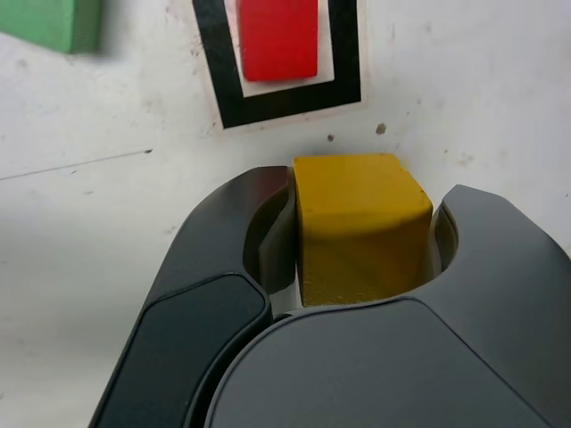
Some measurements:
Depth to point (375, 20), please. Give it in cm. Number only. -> 22.2
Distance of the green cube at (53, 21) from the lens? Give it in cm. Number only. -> 16.3
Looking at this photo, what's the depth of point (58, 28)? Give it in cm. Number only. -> 16.4
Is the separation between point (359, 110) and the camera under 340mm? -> Yes.
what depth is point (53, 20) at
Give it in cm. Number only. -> 16.2
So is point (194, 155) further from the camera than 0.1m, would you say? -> Yes.
